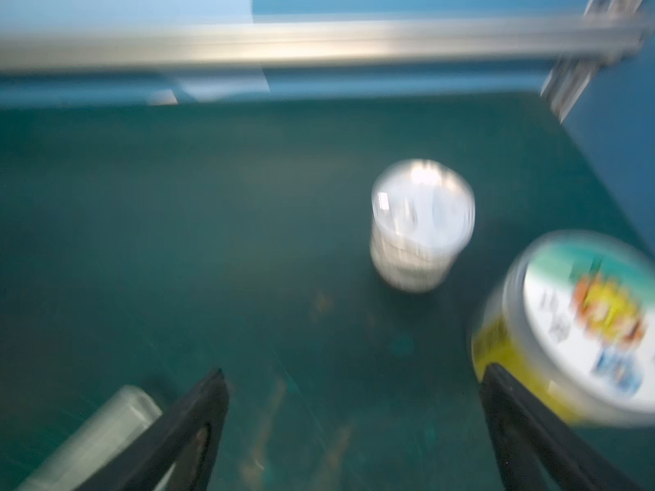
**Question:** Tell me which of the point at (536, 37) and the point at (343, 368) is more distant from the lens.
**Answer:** The point at (536, 37).

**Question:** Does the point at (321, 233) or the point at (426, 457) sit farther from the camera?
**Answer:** The point at (321, 233).

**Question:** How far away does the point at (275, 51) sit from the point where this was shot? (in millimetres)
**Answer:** 331 mm.

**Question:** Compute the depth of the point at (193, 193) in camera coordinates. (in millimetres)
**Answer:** 304 mm.

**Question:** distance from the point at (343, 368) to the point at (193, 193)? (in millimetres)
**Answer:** 228 mm.

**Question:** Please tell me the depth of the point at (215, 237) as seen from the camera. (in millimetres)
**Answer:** 273 mm.

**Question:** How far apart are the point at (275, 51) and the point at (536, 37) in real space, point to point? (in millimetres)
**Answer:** 312 mm.

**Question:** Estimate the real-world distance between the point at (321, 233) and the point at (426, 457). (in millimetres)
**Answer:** 178 mm.

